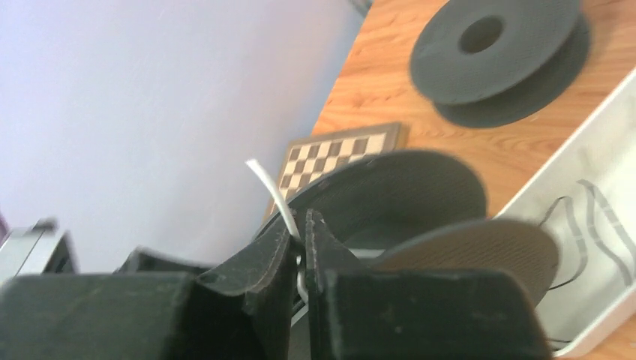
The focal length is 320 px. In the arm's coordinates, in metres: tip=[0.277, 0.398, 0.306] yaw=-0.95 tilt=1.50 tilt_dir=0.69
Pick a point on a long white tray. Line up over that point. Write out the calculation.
Long white tray: at (583, 309)
Going straight down, the gripper lands at: (512, 311)
Error right in the picture ≈ 0.057 m
Error up in the picture ≈ -0.006 m
Picture right, in the arm's axes = (cos(yaw), sin(yaw)) = (cos(-0.95), sin(-0.95)) = (0.582, -0.813)
Picture up, in the arm's axes = (-sin(yaw), cos(yaw)) = (0.813, 0.582)
Move = error right × picture right + error up × picture up = 0.057 × (0.582, -0.813) + (-0.006) × (0.813, 0.582) = (0.028, -0.050) m
New position = tip + move = (0.277, 0.398) + (0.028, -0.050) = (0.305, 0.348) m
Distance to move = √(0.028² + (-0.050)²) = 0.057 m
Already lined up (within 0.02 m)? 0.057 ≥ 0.02, so no
